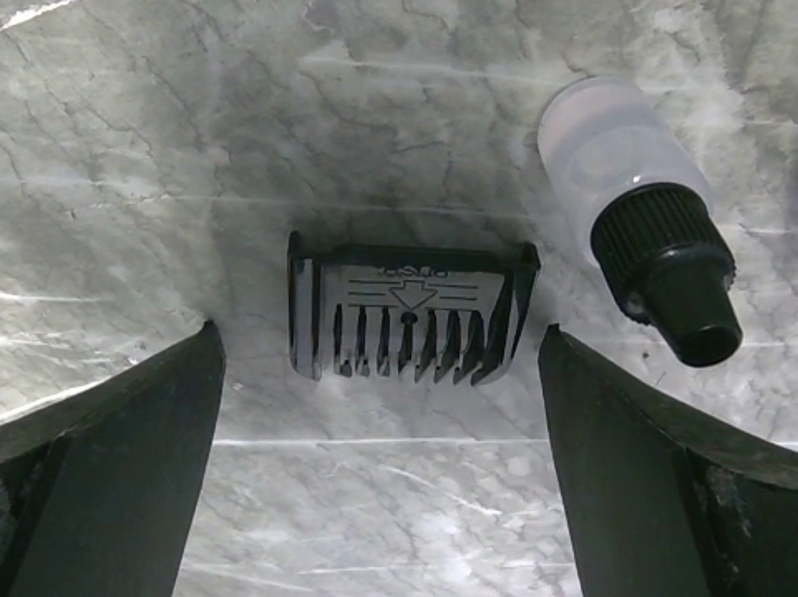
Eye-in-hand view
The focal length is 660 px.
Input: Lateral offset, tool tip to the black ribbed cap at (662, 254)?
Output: 3.9 cm right
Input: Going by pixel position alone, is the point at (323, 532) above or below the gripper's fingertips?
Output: below
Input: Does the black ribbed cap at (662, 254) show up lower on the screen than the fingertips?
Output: no
